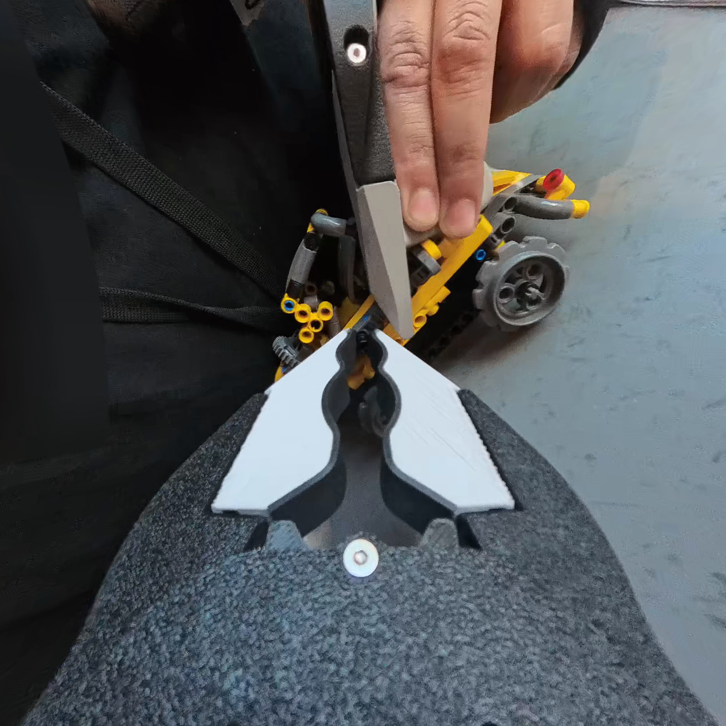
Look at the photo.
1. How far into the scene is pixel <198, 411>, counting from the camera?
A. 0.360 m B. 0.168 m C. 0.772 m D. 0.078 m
B
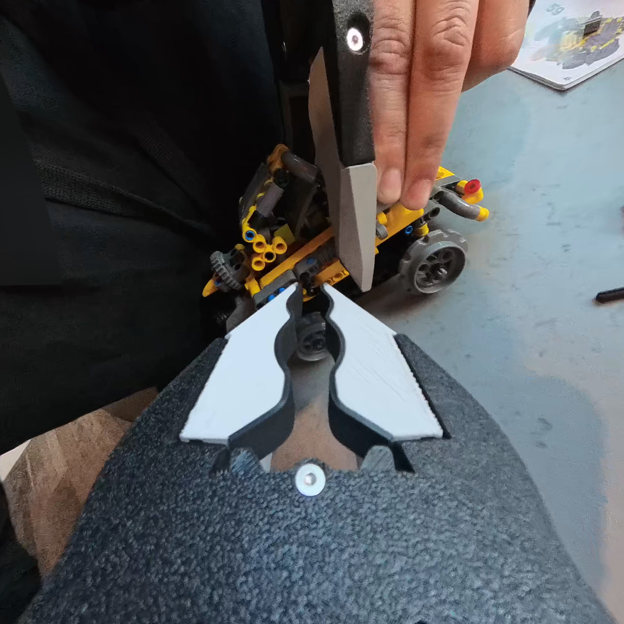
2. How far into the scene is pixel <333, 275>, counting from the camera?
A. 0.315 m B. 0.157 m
B
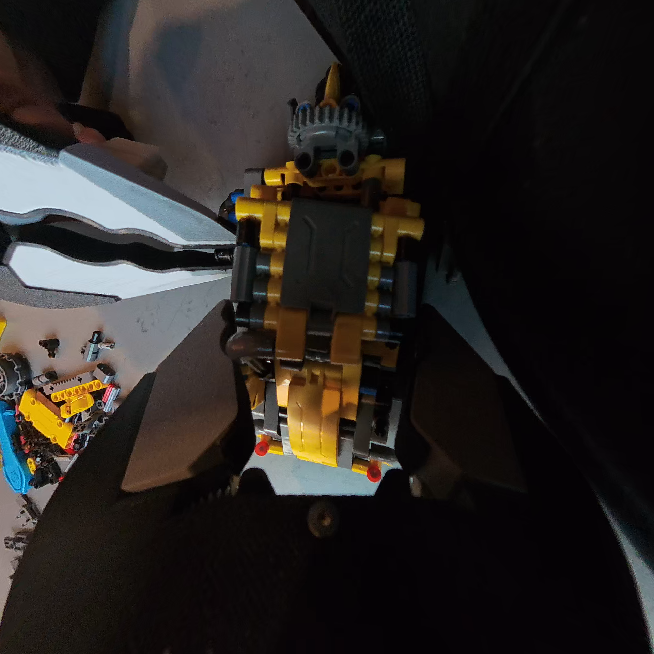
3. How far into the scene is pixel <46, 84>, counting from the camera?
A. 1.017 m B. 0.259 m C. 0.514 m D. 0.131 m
D
